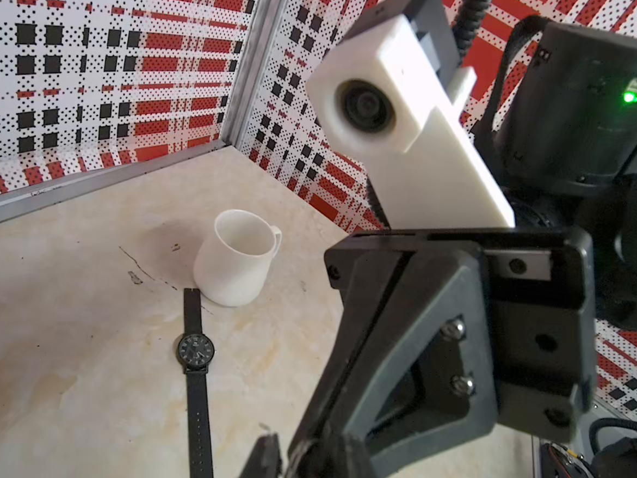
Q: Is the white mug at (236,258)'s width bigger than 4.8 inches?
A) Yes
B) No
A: B) No
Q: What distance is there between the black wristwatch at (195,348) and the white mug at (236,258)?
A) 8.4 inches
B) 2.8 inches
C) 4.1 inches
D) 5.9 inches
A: C) 4.1 inches
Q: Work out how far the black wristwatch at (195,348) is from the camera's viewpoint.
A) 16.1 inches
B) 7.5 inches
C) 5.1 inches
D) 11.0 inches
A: A) 16.1 inches
